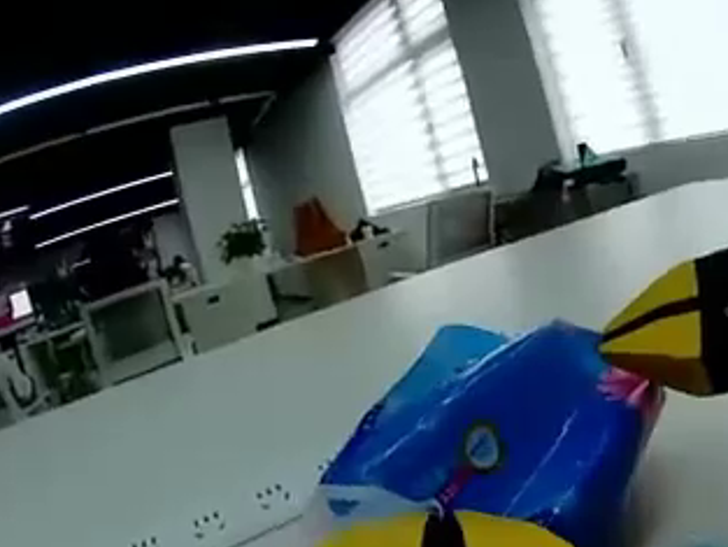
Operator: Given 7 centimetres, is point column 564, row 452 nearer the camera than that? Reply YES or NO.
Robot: NO
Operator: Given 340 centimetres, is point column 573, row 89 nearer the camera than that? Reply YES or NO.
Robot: YES
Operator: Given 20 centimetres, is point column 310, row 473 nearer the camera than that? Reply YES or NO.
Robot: NO
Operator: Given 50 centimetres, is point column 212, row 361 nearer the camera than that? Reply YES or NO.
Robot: NO
